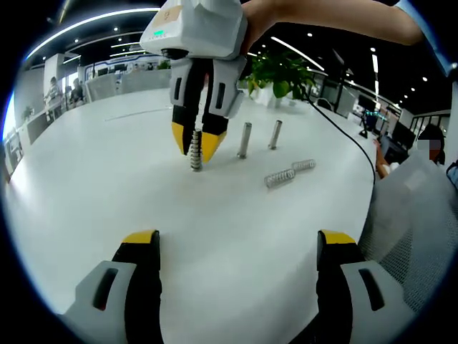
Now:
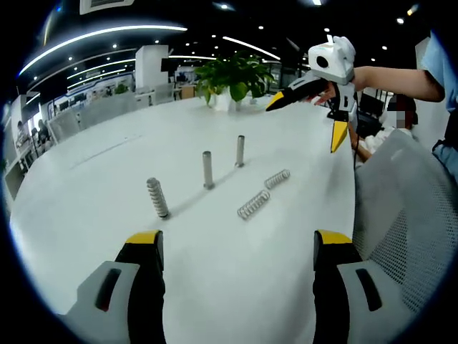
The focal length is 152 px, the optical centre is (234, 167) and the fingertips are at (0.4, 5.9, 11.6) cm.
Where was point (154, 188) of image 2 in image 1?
[198, 137]
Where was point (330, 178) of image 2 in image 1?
[350, 181]
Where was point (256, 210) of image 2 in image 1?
[280, 183]
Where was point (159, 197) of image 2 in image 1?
[198, 148]
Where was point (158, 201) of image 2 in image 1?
[197, 150]
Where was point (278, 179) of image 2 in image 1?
[304, 166]
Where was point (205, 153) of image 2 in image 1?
[247, 123]
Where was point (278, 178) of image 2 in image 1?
[304, 165]
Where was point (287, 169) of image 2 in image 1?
[314, 160]
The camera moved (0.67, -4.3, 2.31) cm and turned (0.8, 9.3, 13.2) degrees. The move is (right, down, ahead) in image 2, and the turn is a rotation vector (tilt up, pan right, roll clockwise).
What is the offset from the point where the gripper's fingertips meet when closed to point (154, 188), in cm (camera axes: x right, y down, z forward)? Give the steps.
Match in image 1: (198, 137)
Lens distortion: too large to triangulate
Depth ≈ 14.8 cm
Right of the camera ≈ -8.8 cm
Down from the camera ≈ 2.3 cm
Offset = (right, down, depth) - fingertips = (-8.8, 2.3, 14.8) - (0.4, 5.9, 11.6) = (-9.2, -3.6, 3.2) cm
Between the fingers? no
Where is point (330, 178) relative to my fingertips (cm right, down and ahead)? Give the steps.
Match in image 1: (350, 181)
Lens distortion: too large to triangulate
Depth ≈ 26.5 cm
Right of the camera ≈ 19.6 cm
Down from the camera ≈ 2.3 cm
Offset = (right, down, depth) - fingertips = (19.6, 2.3, 26.5) - (0.4, 5.9, 11.6) = (19.2, -3.6, 14.9) cm
Between the fingers? no
